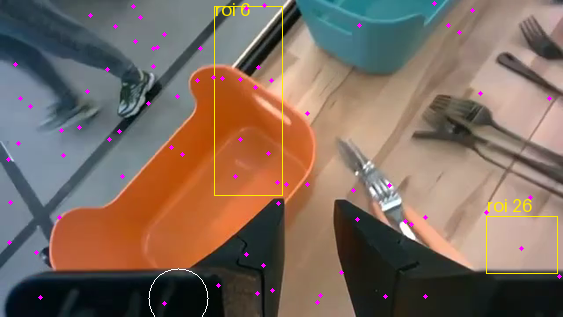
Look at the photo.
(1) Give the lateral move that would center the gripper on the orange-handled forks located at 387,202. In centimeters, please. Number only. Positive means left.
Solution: -10.9
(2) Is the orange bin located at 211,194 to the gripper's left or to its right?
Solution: left
